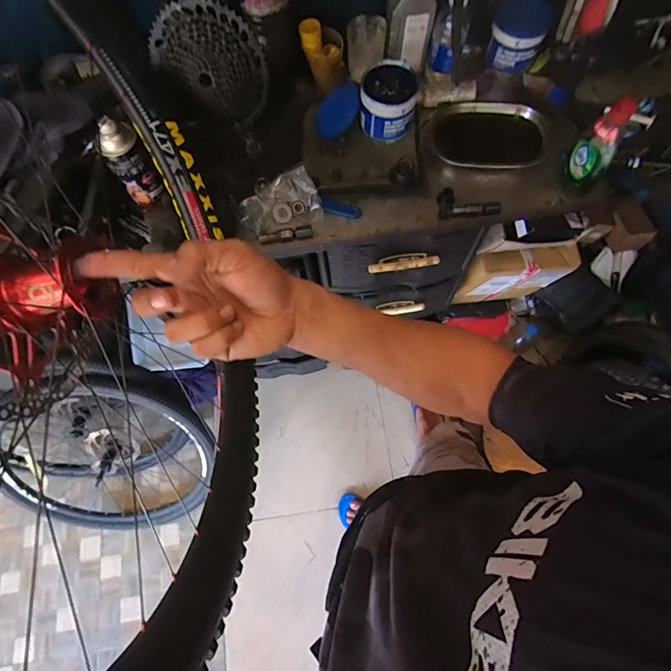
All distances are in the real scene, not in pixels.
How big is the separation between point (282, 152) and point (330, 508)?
1096mm

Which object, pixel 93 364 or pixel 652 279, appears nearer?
pixel 93 364

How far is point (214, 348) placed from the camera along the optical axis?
0.322 metres

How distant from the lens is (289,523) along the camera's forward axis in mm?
1352

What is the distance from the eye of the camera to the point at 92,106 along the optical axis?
692 mm

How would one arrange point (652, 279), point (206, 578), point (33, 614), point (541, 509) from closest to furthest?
point (541, 509) → point (206, 578) → point (652, 279) → point (33, 614)

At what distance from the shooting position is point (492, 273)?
105.2cm

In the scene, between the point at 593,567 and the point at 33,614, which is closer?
the point at 593,567

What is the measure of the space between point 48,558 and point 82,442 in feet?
1.743

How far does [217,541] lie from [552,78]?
0.993 meters

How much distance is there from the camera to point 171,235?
0.688 m

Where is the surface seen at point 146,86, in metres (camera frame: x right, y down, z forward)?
(-0.241, -0.318, 0.519)

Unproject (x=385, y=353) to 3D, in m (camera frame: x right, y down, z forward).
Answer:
(0.046, 0.016, 0.374)

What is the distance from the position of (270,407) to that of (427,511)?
1.056 m

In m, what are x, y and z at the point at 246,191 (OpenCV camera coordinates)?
(-0.166, -0.268, 0.759)

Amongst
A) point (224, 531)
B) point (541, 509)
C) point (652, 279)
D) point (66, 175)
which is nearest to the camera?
point (541, 509)

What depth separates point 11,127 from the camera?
25.36 inches

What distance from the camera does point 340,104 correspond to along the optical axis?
76.9cm

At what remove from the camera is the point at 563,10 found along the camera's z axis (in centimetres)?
73.4

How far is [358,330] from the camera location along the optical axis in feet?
1.203

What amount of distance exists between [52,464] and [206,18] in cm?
136.1

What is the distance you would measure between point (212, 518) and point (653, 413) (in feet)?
1.453

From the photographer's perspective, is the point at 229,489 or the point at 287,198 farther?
the point at 287,198
